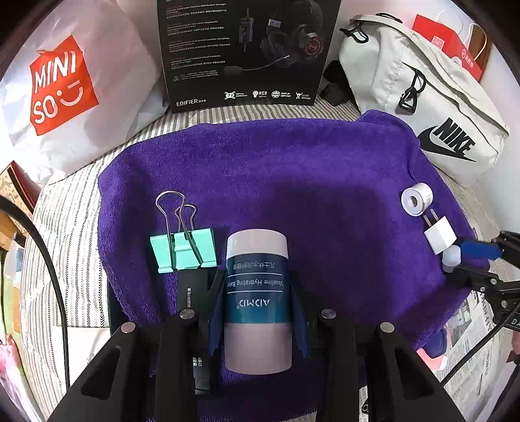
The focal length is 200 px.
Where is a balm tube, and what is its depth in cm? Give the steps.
Position in the image: (257, 292)
Opposite edges: (224, 301), (289, 301)
Apparent span = 289 - 224 = 65 px
Physical span ≈ 3.2 cm
Distance from the camera = focal length × physical span / apparent span = 200 × 3.2 / 65 = 9.8 cm
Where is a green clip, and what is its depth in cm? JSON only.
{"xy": [184, 250], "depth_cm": 12.0}
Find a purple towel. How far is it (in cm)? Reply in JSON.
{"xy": [292, 169], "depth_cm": 17.6}
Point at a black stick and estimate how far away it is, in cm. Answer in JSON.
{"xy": [188, 292], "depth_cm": 11.0}
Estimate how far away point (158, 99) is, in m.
0.195
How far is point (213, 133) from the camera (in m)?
0.153
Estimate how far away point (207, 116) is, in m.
0.224
